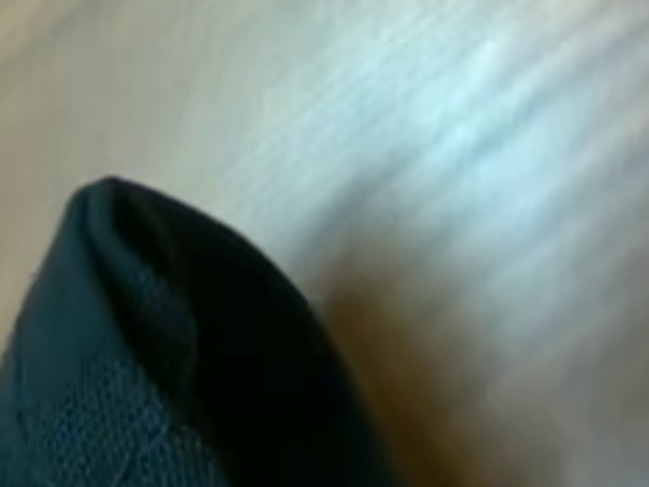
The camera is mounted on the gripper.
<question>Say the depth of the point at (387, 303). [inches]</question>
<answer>I'd estimate 9.1 inches.</answer>
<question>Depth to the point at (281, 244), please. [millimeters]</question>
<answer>That's 237 millimeters.</answer>
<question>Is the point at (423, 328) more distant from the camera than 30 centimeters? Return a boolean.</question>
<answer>false</answer>
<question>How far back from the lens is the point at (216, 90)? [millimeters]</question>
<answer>Roughly 240 millimeters.</answer>
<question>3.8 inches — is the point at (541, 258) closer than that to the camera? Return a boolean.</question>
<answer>false</answer>
